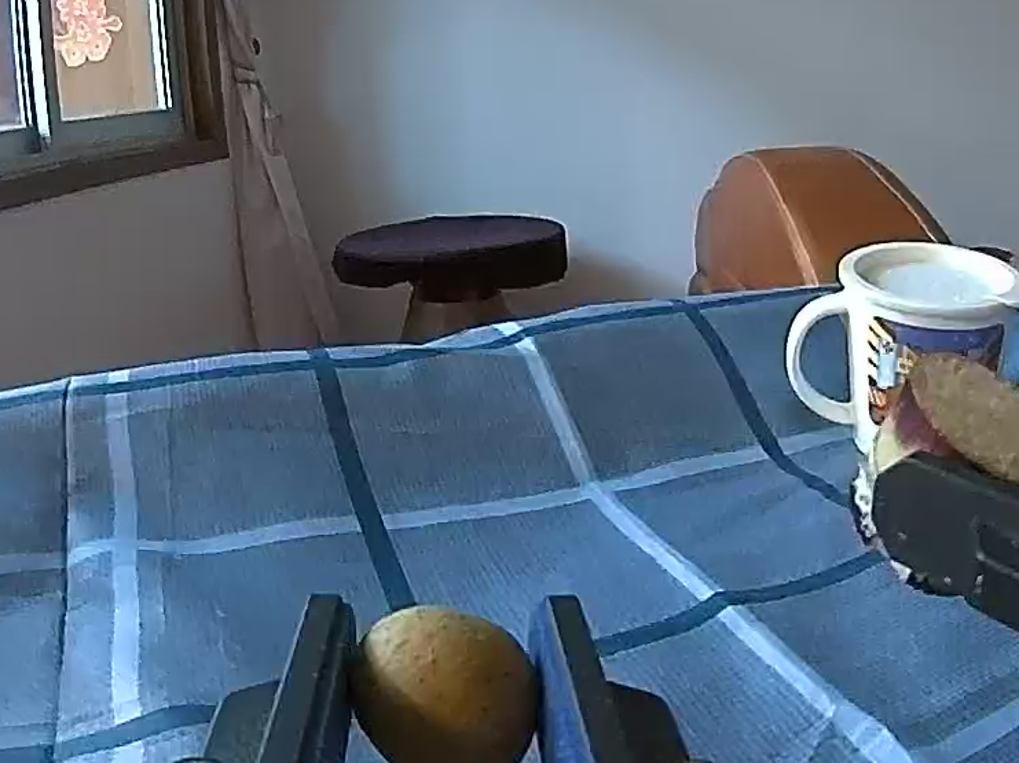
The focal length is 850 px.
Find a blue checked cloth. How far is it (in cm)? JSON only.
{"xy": [39, 580], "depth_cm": 32.4}
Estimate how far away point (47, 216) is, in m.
1.64
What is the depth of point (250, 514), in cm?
36.1
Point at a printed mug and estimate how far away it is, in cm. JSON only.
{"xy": [902, 301], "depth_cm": 34.1}
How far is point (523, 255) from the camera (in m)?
2.13
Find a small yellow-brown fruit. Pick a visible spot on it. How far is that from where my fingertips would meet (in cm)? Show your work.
Where the fingertips would meet: pixel (430, 623), depth ≈ 13.1 cm
Small yellow-brown fruit: pixel (443, 692), depth ≈ 10.3 cm
Ahead = object depth - fingertip depth = 10.3 - 13.1 = -2.8 cm
Right of the fingertips ≈ 0.2 cm
Down from the fingertips ≈ 0.2 cm
Total distance = √(ahead² + right² + down²) = √((-2.8)² + 0.2² + 0.2²) = 2.8 cm
